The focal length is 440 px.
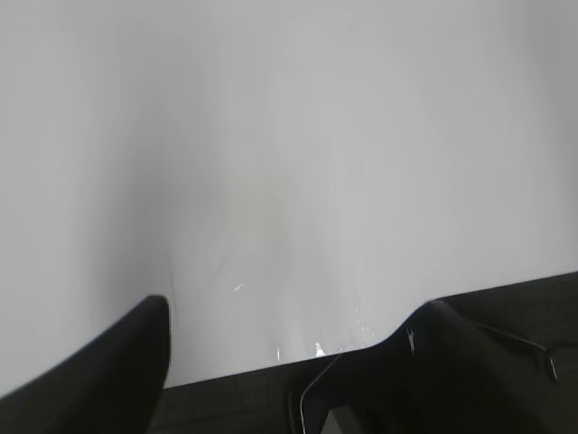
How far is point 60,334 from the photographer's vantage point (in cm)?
30.5

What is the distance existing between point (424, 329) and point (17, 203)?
309 millimetres

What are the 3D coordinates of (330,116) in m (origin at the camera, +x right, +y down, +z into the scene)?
(0.032, -0.066, 0.338)

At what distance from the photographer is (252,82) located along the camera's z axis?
1.123 feet

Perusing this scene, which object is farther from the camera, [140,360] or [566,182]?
[566,182]

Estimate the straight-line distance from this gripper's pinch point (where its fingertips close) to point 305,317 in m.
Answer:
0.193

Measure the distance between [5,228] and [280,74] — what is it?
0.227 metres

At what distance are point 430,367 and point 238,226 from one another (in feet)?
0.730

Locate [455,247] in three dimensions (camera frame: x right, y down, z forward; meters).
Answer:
(0.120, 0.032, 0.320)

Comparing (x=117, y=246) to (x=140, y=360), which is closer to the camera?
(x=140, y=360)

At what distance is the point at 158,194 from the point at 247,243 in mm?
74

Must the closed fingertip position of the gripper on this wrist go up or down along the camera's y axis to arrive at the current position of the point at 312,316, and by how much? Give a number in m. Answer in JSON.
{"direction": "down", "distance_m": 0.047}

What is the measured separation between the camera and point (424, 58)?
0.349 metres

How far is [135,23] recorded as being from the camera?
1.151 ft

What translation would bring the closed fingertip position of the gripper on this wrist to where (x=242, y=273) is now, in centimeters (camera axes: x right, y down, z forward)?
(-3.5, 1.8, 19.2)

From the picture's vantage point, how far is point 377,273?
1.032 ft

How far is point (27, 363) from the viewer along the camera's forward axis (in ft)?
0.989

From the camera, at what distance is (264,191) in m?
0.325

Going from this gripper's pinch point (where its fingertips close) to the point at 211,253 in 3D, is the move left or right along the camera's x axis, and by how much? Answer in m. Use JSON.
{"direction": "left", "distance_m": 0.057}

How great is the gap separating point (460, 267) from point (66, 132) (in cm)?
30.3

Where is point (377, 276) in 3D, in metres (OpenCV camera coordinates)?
(0.063, 0.052, 0.314)

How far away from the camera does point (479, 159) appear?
33.2 centimetres

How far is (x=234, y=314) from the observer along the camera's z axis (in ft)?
1.008

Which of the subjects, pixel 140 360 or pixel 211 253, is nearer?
pixel 140 360

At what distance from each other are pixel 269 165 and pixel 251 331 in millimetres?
119
